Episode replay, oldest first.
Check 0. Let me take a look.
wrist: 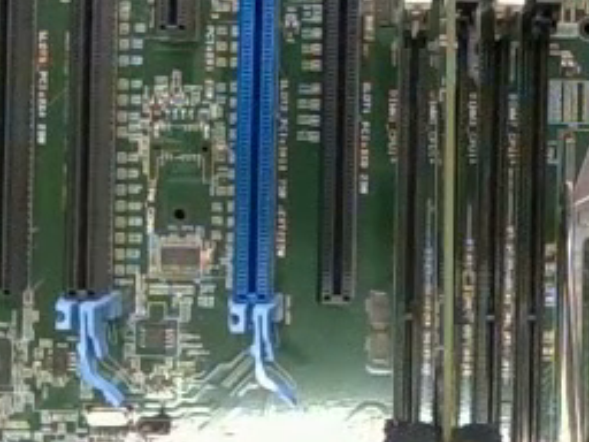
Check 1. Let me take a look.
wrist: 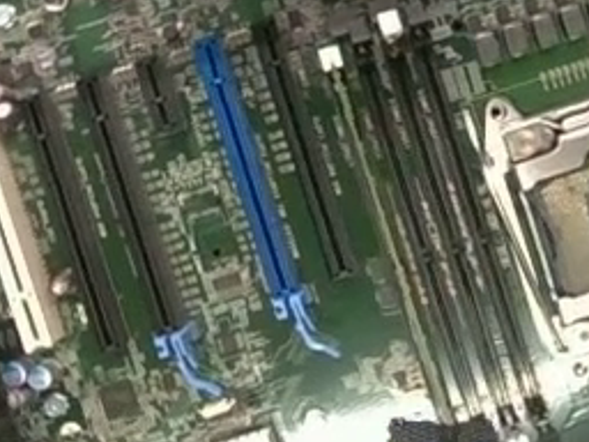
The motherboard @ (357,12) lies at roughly 310 mm from the camera.
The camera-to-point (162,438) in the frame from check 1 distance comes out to 333 mm.
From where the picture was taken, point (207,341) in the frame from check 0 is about 236 mm away.
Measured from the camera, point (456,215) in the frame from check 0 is 226 mm away.
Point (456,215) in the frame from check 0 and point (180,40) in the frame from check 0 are 82 mm apart.
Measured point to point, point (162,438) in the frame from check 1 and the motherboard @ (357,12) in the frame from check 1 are 163 mm apart.
